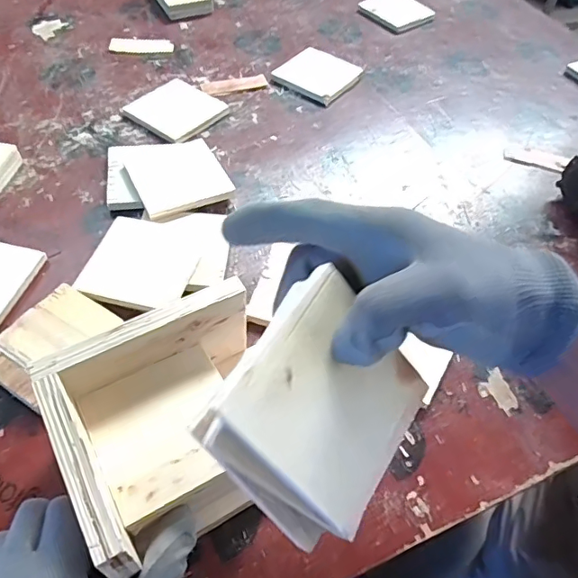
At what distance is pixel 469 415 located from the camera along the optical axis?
1.322ft

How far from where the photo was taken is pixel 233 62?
68.3 centimetres

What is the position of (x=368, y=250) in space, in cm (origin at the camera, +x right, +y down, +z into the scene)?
(3.9, -1.9, 25.1)

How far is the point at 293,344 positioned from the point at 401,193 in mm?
370

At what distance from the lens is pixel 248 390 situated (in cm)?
21.2

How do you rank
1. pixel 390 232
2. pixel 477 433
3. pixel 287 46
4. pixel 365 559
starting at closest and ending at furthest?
pixel 390 232 < pixel 365 559 < pixel 477 433 < pixel 287 46

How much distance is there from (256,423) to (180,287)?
0.255 metres

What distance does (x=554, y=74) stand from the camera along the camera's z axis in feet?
2.364

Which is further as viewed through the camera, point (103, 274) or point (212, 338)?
point (103, 274)

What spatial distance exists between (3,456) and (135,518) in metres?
0.138

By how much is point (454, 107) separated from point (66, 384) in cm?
57.4

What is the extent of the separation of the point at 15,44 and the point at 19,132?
0.192 meters

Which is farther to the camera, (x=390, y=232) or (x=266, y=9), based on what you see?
(x=266, y=9)

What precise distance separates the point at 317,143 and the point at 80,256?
0.968 ft

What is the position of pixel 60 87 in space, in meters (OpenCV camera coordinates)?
(-0.282, -0.249, 0.629)

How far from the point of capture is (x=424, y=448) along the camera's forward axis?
383 millimetres

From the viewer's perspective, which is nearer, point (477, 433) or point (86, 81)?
point (477, 433)

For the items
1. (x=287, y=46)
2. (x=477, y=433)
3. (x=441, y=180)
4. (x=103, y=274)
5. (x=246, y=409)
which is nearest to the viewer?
(x=246, y=409)

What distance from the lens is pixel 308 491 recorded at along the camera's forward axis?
0.730 feet

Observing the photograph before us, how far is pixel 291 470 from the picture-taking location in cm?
21.9

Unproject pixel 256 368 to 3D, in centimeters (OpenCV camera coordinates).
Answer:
(-1.4, 3.4, 21.6)

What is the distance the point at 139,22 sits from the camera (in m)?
0.730

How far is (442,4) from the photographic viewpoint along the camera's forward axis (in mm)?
816
